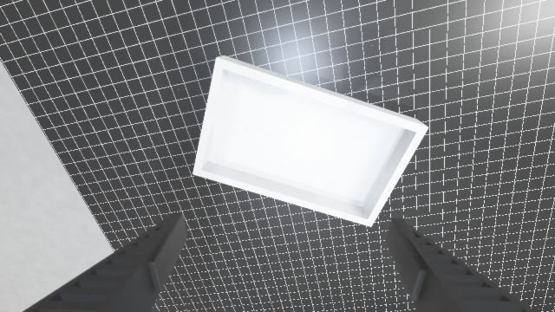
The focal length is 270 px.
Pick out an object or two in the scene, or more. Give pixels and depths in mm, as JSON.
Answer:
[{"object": "tray", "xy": [303, 142], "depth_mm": 251}]

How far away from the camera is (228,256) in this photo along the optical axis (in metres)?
0.317

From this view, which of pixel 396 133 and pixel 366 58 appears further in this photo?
pixel 396 133

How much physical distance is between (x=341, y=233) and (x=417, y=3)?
22.3cm

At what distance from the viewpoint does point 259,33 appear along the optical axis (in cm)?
21.8

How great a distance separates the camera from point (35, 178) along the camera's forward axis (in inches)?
53.26

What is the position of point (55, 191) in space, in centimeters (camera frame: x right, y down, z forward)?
(-113.8, 18.4, 138.1)

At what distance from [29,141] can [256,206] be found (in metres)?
1.512

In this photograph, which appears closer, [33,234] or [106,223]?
[106,223]

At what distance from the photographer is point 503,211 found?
272 millimetres

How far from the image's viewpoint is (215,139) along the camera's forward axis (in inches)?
10.02

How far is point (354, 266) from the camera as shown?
313mm

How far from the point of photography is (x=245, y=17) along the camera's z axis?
0.214 metres

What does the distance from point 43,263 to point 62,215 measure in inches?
16.90

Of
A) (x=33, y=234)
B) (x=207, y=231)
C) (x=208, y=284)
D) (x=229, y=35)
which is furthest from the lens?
(x=33, y=234)

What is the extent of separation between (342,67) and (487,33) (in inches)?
4.38

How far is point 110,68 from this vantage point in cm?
23.6

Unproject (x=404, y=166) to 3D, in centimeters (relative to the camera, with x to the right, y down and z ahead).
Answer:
(11.0, 0.9, 23.3)
